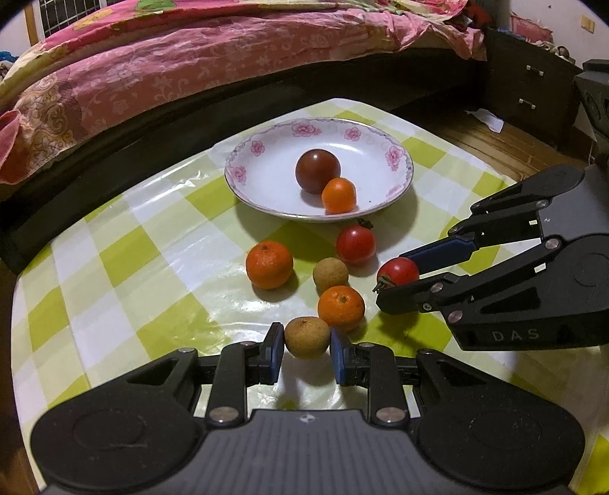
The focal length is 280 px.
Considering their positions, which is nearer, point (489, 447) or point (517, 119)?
point (489, 447)

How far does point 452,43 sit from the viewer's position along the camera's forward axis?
0.65 metres

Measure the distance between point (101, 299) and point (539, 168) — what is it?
4.308 ft

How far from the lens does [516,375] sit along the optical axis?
147 mm

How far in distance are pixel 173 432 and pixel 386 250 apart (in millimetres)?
206

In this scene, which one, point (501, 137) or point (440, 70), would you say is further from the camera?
point (501, 137)

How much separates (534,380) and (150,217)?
37.0 centimetres

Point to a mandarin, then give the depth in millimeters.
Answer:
[269, 265], 190 millimeters

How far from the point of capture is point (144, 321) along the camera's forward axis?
0.609ft

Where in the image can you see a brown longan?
(306, 337)

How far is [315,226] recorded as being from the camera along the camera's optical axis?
0.806 ft

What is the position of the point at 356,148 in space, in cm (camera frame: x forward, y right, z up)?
(30.2, 5.7, 13.1)

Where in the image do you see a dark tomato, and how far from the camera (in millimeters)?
(318, 170), 237 millimeters

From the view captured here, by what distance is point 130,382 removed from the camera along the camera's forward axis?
0.221 ft

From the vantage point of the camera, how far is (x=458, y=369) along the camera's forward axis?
0.08 metres

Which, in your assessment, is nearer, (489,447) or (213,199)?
(489,447)

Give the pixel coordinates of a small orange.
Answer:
[339, 195]

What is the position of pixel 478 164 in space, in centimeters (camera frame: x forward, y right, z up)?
(29.8, 22.0, 12.6)

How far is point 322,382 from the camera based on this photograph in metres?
0.16

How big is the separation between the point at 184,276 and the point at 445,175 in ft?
0.95

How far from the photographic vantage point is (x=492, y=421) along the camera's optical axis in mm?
48

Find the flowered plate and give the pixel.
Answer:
(244,179)

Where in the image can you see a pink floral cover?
[190, 65]
